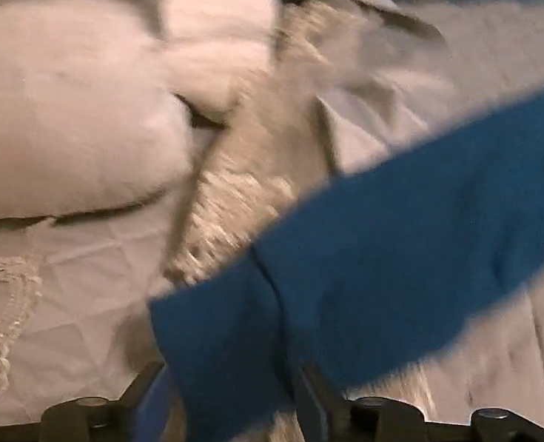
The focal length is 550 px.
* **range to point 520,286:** 19 cm
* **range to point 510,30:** 40 cm
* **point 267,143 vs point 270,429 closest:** point 270,429
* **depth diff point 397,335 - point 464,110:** -12 cm
